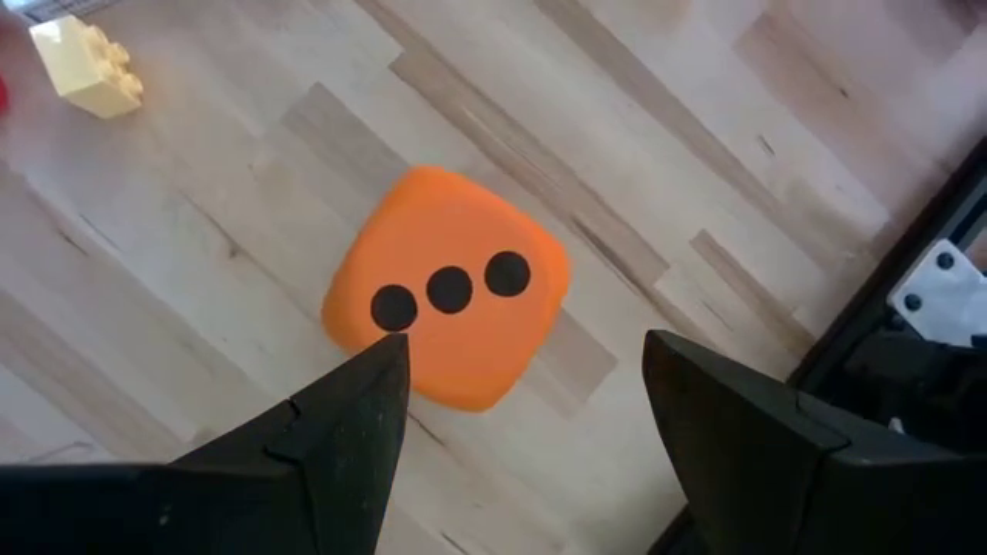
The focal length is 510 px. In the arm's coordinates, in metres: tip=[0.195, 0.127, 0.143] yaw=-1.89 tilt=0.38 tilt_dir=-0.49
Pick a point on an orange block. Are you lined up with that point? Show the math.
Orange block: pixel (451, 278)
Spot straight below the gripper: (505, 326)
Offset right in the picture ≈ -0.020 m
Offset up in the picture ≈ 0.019 m
Picture right, in the arm's axes = (cos(yaw), sin(yaw)) = (cos(-1.89), sin(-1.89)) = (-0.314, -0.949)
Picture up, in the arm's axes = (-sin(yaw), cos(yaw)) = (0.949, -0.314)
Move = offset right · picture right + offset up · picture up = -0.020 · (-0.314, -0.949) + 0.019 · (0.949, -0.314) = (0.024, 0.013) m
New position = tip + move = (0.195, 0.127) + (0.024, 0.013) = (0.219, 0.140) m
Distance to move = √(0.024² + 0.013²) = 0.027 m
Lined up (within 0.02 m)? 0.027 ≥ 0.02, so no
